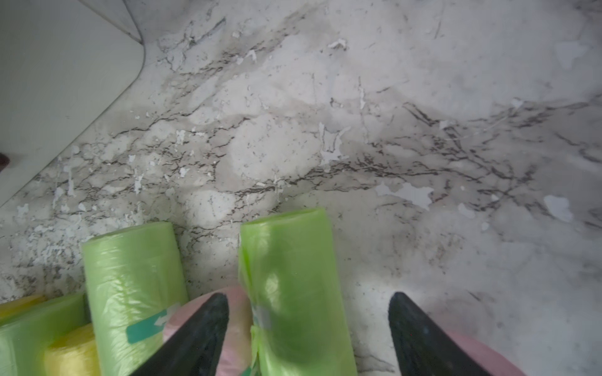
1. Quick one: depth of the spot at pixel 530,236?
about 11.8 centimetres
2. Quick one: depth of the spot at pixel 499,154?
about 12.1 centimetres
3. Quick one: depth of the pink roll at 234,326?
about 11.9 centimetres
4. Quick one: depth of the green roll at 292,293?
about 10.1 centimetres
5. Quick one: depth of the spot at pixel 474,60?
about 12.4 centimetres
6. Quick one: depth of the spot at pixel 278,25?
about 14.9 centimetres
